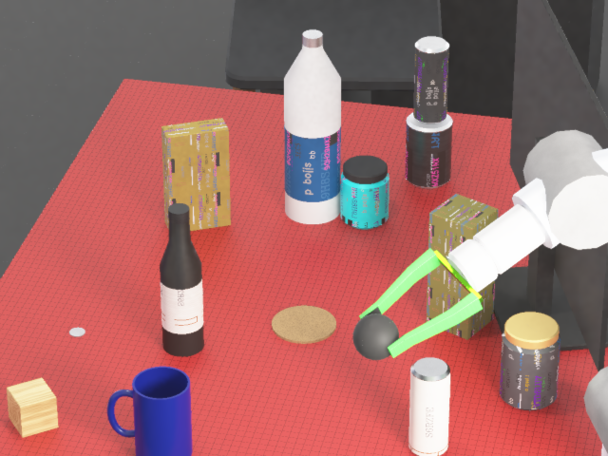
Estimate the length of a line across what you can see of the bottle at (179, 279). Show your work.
Actual size ≈ 5.8 cm
Edge pixels: (161, 280), (201, 279)
Size in pixels = √((201 - 161)² + (280 - 279)²) = 40 px
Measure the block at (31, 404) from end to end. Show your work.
Actual size ≈ 7.2 cm
Edge pixels: (25, 382), (39, 432)
Size in pixels = √((39 - 25)² + (432 - 382)²) = 52 px
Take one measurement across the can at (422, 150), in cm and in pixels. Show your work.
Actual size ≈ 7.1 cm
Edge pixels: (406, 150), (451, 151)
Size in pixels = √((451 - 406)² + (151 - 150)²) = 45 px
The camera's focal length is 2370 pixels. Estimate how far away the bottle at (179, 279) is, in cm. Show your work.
Depth = focal length × actual size / size in pixels = 2370 × 5.8 / 40 = 343.6 cm
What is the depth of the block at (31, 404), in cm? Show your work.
Depth = focal length × actual size / size in pixels = 2370 × 7.2 / 52 = 328.2 cm
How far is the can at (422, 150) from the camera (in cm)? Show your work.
Depth = focal length × actual size / size in pixels = 2370 × 7.1 / 45 = 373.9 cm
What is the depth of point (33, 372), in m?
3.382
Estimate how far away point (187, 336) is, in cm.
339.8
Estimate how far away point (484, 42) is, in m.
5.351
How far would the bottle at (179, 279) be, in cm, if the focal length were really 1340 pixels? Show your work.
Depth = focal length × actual size / size in pixels = 1340 × 5.8 / 40 = 194.3 cm
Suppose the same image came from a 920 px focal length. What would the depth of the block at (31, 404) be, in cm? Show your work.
Depth = focal length × actual size / size in pixels = 920 × 7.2 / 52 = 127.4 cm
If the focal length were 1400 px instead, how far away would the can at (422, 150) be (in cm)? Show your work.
Depth = focal length × actual size / size in pixels = 1400 × 7.1 / 45 = 220.9 cm
